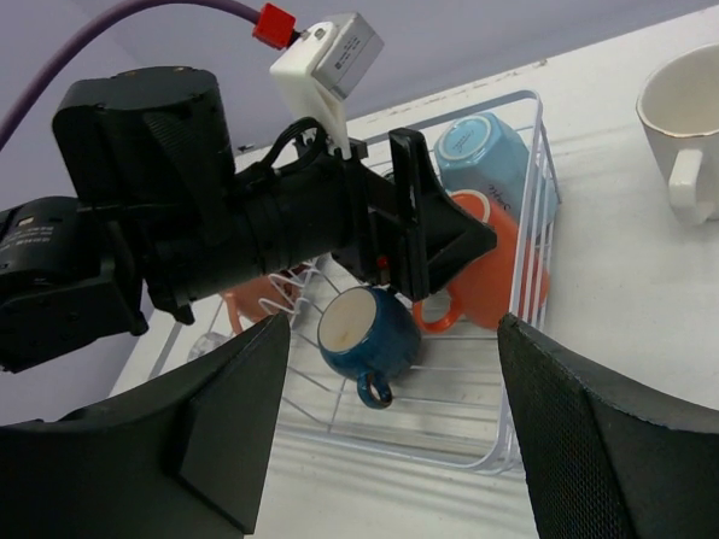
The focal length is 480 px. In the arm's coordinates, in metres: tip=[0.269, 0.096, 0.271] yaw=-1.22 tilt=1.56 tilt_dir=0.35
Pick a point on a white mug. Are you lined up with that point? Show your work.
White mug: pixel (703, 107)
Going straight down, the gripper lands at: (608, 486)
Offset right in the image ≈ 0.148 m
Offset up in the image ≈ 0.212 m
Image right, in the arm's axes = (cos(yaw), sin(yaw)) = (cos(-1.22), sin(-1.22)) = (0.344, -0.939)
Image up, in the arm's axes = (-sin(yaw), cos(yaw)) = (0.939, 0.344)
Move = offset right * image right + offset up * image up = 0.148 * (0.344, -0.939) + 0.212 * (0.939, 0.344) = (0.250, -0.066) m
New position = tip + move = (0.269, 0.096) + (0.250, -0.066) = (0.519, 0.030) m
Length of the move = sqrt(0.250^2 + (-0.066)^2) = 0.259 m
Lined up (within 0.02 m)? 0.259 >= 0.02, so no
